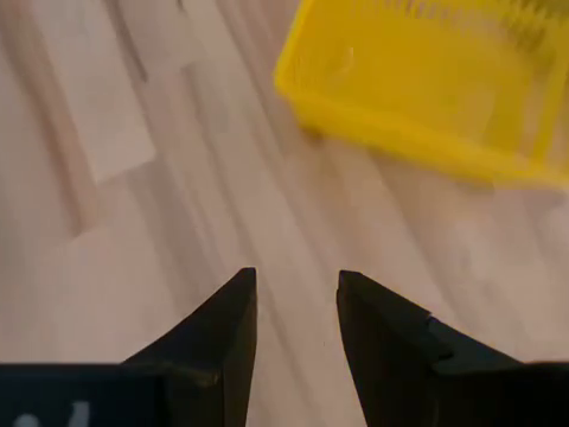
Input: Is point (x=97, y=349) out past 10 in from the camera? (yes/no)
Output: No
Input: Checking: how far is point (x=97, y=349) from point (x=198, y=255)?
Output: Approximately 7.6 cm
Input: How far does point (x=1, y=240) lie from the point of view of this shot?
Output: Approximately 21.9 cm
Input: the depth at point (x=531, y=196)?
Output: Approximately 23.4 cm
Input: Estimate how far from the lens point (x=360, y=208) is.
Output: Approximately 22.8 cm
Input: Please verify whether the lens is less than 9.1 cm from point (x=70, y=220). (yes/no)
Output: No
